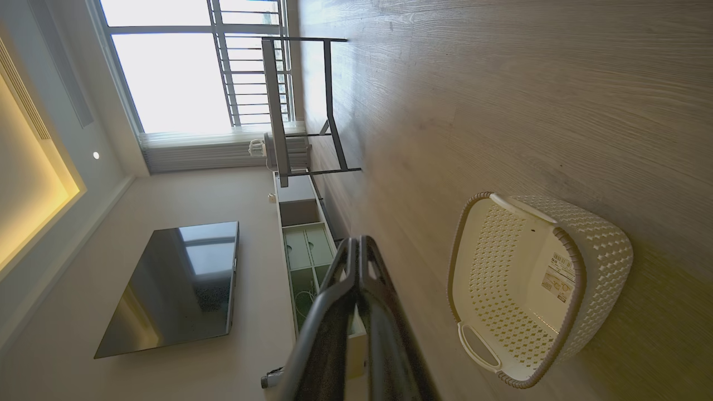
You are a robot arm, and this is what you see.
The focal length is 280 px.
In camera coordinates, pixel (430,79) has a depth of 852 mm.
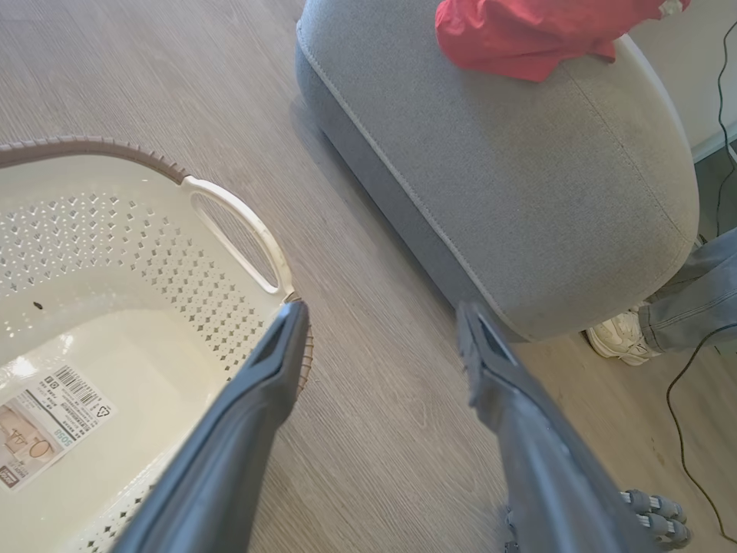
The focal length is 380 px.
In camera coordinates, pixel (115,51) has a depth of 484 mm.
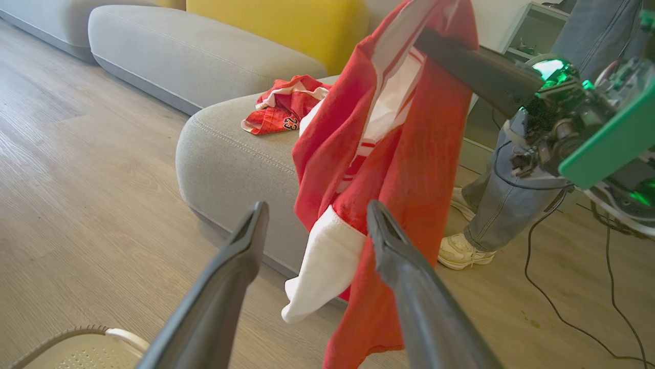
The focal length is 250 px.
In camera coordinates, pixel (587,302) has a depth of 867 mm.
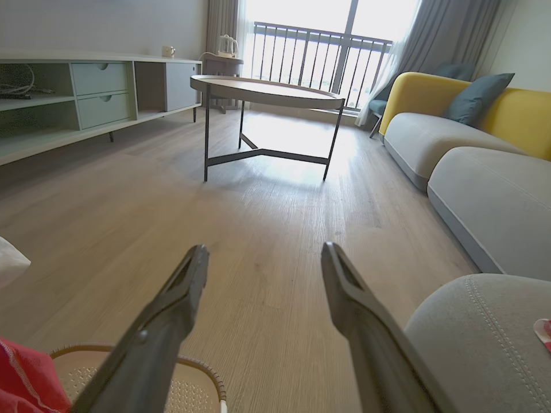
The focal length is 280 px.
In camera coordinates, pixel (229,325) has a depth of 693 mm.
